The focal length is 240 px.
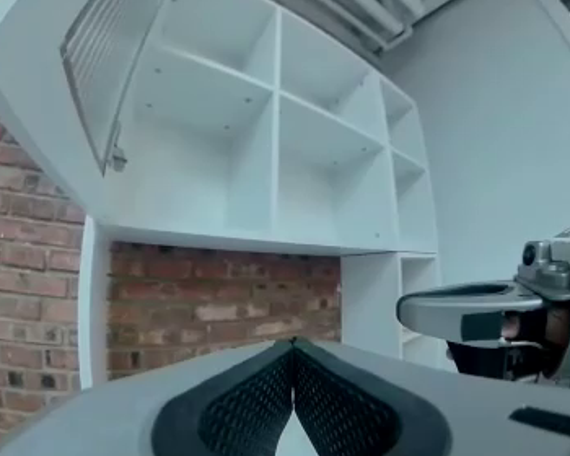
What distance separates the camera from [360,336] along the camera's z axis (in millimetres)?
741

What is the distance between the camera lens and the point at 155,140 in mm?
554

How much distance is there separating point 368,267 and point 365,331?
0.20m

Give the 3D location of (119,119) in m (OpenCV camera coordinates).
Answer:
(-0.225, -0.146, 0.281)

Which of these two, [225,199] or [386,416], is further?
[225,199]

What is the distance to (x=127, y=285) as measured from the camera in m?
0.54

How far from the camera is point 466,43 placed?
0.96 meters

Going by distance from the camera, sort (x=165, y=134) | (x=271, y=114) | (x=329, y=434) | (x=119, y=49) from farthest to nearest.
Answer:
1. (x=165, y=134)
2. (x=271, y=114)
3. (x=119, y=49)
4. (x=329, y=434)

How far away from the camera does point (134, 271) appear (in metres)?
0.56

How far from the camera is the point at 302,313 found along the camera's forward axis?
2.718 feet

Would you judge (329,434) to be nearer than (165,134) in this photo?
Yes

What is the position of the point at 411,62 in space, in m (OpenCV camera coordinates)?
(0.801, -1.040, 1.274)

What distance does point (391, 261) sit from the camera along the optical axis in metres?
0.68

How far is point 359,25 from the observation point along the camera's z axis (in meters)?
1.13

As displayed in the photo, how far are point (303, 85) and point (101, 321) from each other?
0.94 meters

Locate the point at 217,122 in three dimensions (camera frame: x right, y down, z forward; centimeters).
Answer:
(-17.5, -27.2, 59.4)

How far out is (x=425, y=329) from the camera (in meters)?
0.16

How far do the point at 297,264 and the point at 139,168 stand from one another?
1.862 feet

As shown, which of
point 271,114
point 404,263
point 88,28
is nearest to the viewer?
point 88,28

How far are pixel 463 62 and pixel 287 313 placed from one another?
4.994 ft

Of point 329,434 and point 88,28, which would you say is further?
point 88,28

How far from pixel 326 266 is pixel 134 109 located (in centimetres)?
79.0

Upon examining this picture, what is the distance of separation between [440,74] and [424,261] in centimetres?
108.9
